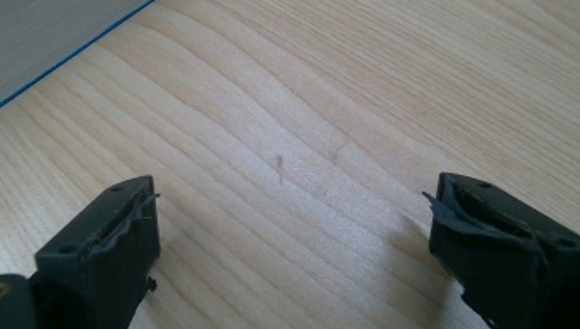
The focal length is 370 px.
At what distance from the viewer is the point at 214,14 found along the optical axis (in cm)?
14.8

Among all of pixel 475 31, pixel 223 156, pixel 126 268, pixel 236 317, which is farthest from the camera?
pixel 475 31

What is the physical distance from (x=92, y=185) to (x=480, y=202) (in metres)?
0.103

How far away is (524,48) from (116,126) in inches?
6.07

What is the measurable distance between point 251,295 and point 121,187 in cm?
4.3

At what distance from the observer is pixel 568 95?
0.451 feet

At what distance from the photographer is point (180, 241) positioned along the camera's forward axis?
10.2cm

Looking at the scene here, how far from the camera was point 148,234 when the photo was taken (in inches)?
3.14

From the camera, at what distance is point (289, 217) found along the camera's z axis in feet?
0.352

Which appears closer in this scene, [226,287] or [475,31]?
[226,287]

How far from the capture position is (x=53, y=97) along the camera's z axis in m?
0.123

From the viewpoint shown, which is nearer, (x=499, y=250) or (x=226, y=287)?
(x=499, y=250)

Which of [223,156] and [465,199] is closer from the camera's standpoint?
[465,199]

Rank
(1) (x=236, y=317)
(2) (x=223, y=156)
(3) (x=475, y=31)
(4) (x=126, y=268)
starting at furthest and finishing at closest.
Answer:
(3) (x=475, y=31), (2) (x=223, y=156), (1) (x=236, y=317), (4) (x=126, y=268)

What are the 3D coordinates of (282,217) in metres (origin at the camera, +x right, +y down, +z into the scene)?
(-0.002, 0.016, 0.107)

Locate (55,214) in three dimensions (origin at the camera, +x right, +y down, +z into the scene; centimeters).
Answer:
(-6.9, 1.5, 10.2)

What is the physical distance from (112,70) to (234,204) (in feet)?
0.232

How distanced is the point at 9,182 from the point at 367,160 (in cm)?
11.1

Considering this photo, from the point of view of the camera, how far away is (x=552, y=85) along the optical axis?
5.49 inches

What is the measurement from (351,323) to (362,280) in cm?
1.1

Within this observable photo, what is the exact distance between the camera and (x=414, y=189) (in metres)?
0.115

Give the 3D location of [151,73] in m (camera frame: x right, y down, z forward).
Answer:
(-0.050, -0.033, 0.131)

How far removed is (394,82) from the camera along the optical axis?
5.35 inches
